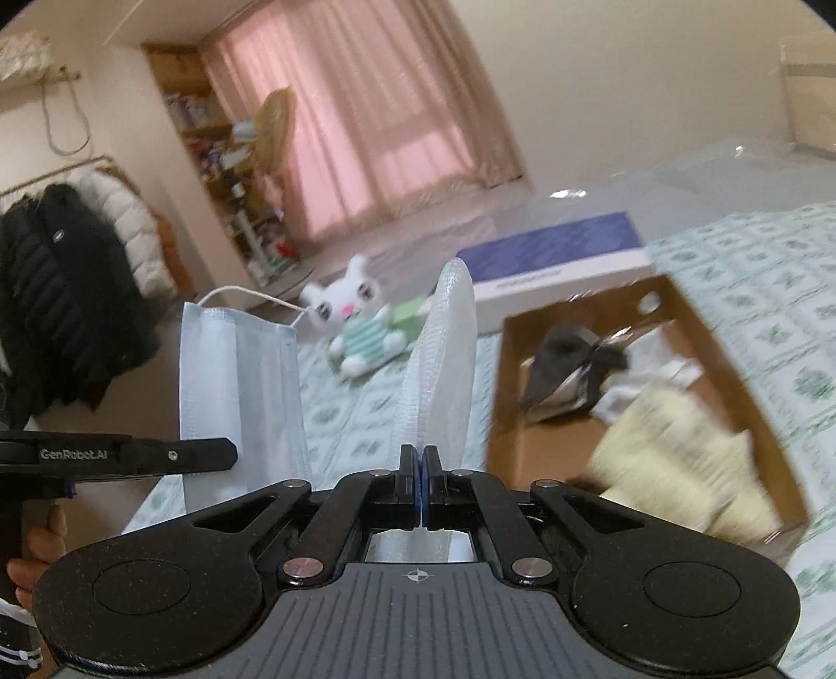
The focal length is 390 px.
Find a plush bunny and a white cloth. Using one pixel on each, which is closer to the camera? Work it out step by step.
Plush bunny: at (352, 312), depth: about 59.8 cm
White cloth: at (651, 356), depth: about 30.0 cm
Compare the depths: 30.0 < 59.8
Answer: white cloth
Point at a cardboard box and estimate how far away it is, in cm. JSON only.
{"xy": [532, 269], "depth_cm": 55.7}
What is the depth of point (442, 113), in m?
1.73
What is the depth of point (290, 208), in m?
2.14
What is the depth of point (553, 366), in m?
0.38
